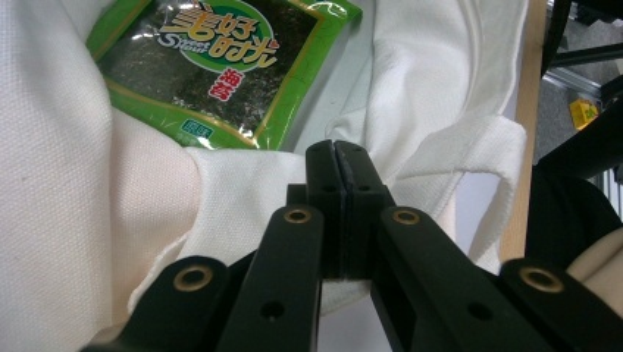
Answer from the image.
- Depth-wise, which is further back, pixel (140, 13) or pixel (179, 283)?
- I think pixel (140, 13).
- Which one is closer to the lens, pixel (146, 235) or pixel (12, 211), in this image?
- Going with pixel (12, 211).
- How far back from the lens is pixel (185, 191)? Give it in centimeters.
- About 10.7cm from the camera.
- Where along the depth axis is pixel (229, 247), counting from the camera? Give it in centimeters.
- The depth is 10.6cm.
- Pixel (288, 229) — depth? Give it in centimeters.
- The depth is 7.4cm.
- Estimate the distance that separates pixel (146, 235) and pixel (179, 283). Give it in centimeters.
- roughly 5.1cm
